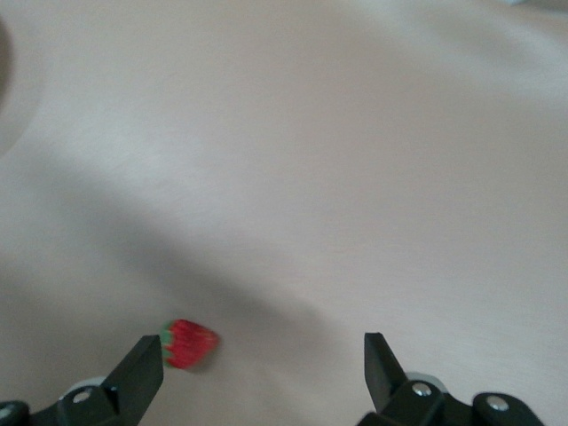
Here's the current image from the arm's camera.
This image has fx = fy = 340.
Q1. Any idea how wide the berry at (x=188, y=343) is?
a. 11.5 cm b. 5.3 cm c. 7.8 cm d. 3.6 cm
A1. d.

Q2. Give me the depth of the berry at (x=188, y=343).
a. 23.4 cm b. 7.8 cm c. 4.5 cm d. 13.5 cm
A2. a.

